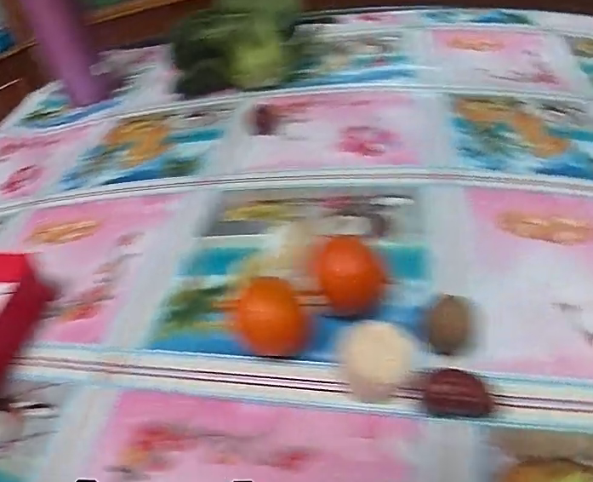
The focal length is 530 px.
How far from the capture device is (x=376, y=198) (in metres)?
0.289

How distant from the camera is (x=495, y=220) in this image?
263mm

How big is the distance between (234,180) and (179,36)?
0.168 meters

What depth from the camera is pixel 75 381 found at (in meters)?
0.211

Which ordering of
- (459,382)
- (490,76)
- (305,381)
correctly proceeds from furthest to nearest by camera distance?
(490,76)
(305,381)
(459,382)

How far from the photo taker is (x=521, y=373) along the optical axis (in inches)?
7.34

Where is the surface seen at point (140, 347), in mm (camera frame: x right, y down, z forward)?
(-69, 47, 223)

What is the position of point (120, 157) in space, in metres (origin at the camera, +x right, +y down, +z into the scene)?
(-0.134, -0.069, 0.394)

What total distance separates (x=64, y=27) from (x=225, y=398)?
0.464m

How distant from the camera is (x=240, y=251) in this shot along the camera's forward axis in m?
0.269

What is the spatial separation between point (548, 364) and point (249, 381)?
0.398 feet

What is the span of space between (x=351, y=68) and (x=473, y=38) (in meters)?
0.140

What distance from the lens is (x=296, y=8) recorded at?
44.5cm

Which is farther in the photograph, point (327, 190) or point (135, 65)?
point (135, 65)

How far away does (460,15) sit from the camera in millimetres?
528

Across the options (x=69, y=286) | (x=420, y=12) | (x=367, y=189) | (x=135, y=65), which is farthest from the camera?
(x=135, y=65)

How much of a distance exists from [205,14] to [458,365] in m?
0.346

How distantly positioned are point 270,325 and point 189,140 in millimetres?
238

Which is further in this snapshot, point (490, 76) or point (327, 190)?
point (490, 76)

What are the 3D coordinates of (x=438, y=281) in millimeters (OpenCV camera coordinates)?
(64, 16, 231)

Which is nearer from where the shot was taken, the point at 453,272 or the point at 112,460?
the point at 112,460

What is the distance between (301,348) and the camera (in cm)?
21.0

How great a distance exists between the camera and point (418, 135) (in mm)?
344
